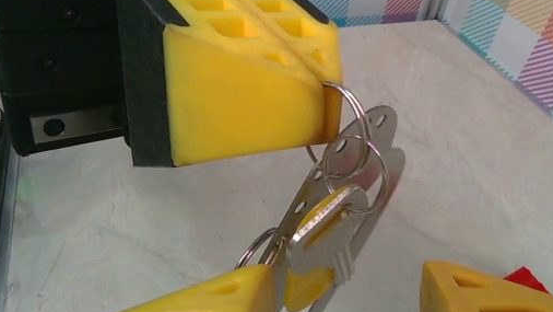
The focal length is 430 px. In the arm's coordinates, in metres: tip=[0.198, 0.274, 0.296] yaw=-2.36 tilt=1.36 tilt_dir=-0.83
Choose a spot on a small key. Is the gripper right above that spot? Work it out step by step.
Small key: pixel (324, 228)
Going straight down, the gripper lands: below the image
Gap right in the image ≈ -0.006 m
Gap up in the image ≈ 0.013 m
Image right, in the arm's axes = (cos(yaw), sin(yaw)) = (cos(-2.36), sin(-2.36)) = (-0.710, -0.704)
Image up, in the arm's axes = (-sin(yaw), cos(yaw)) = (0.704, -0.710)
Move = gap right × image right + gap up × image up = -0.006 × (-0.710, -0.704) + 0.013 × (0.704, -0.710) = (0.013, -0.005) m
New position = tip + move = (0.198, 0.274) + (0.013, -0.005) = (0.211, 0.269) m
Distance to move = √(0.013² + (-0.005)²) = 0.014 m
Lined up (within 0.02 m)? 0.014 < 0.02, so yes
